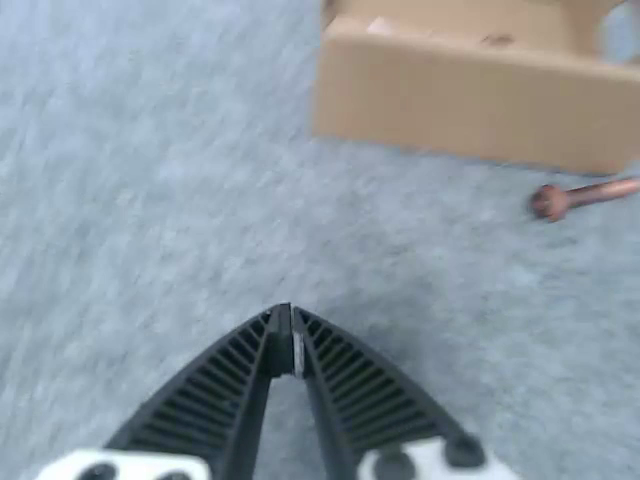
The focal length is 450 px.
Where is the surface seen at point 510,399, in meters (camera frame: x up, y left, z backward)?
(-0.068, -0.082, -0.188)

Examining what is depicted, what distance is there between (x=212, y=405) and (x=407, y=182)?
0.522ft

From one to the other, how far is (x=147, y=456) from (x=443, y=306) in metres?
0.151

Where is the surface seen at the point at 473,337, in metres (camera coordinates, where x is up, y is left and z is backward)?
(-0.044, -0.070, -0.195)

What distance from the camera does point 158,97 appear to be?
23.8 centimetres

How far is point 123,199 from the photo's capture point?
208mm

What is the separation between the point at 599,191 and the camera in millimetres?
225

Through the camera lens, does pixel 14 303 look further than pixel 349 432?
Yes

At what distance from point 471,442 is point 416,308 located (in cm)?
12.1

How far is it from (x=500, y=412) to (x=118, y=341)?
0.154 metres

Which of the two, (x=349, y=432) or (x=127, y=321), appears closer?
(x=349, y=432)

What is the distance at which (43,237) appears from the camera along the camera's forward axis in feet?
0.636

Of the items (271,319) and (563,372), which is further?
(563,372)

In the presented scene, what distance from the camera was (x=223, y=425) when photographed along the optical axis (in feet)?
0.285

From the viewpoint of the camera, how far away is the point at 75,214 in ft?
0.660

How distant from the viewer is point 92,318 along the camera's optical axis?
0.595ft

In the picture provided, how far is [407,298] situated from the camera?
0.198 meters
